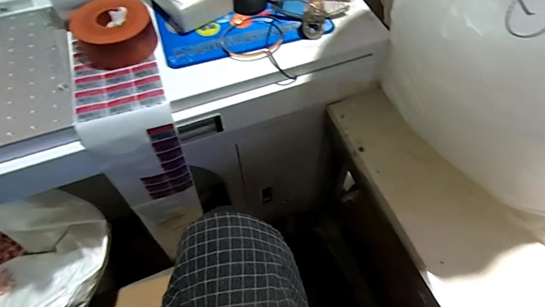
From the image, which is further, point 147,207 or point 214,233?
point 147,207

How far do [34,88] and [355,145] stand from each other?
46.8 centimetres

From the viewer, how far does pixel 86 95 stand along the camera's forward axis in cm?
47.5

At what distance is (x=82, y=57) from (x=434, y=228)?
0.568m

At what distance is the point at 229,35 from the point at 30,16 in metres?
0.307

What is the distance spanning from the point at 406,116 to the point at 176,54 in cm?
36.2

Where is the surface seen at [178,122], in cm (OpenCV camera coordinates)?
(-12.8, -4.4, 48.8)

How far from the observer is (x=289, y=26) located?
21.25 inches

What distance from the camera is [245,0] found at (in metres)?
0.554

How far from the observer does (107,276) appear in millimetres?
1128

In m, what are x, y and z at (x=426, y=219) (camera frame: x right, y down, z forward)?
(0.227, 0.097, 0.502)

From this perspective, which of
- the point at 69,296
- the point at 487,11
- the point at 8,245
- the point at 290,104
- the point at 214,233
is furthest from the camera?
the point at 8,245

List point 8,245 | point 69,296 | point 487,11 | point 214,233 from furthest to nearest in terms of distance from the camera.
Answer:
point 8,245 → point 69,296 → point 214,233 → point 487,11

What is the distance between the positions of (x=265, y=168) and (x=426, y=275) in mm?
364

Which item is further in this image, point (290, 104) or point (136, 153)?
point (290, 104)

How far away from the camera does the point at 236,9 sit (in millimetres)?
556

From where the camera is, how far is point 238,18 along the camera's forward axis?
54.9 cm

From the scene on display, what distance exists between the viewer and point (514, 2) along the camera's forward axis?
10.02 inches

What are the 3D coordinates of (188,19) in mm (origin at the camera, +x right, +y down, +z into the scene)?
(-123, -201, 519)

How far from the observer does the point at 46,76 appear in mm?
503

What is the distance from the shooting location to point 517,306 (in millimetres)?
434

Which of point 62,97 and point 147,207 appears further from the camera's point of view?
point 147,207

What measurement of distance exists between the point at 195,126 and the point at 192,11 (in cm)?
17.2
